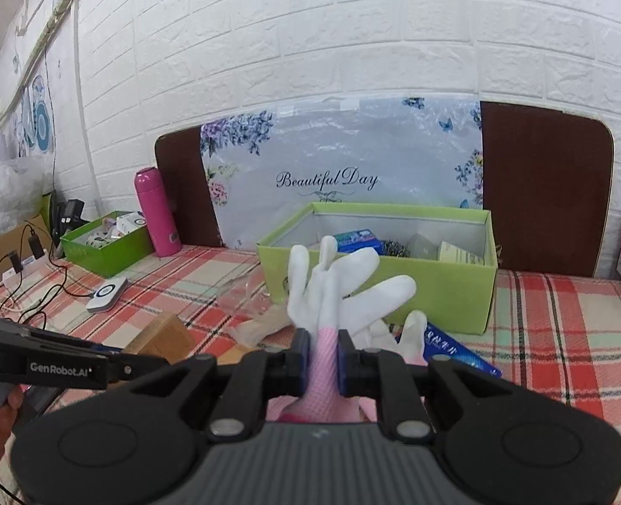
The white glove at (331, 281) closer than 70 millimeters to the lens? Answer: no
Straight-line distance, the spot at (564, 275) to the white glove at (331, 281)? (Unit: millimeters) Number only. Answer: 436
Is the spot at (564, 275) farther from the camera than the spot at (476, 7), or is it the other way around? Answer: spot at (564, 275)
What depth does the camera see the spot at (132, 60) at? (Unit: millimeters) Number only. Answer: 574
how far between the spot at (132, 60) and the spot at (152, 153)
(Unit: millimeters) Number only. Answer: 252
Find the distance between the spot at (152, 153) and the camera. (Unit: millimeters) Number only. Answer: 664
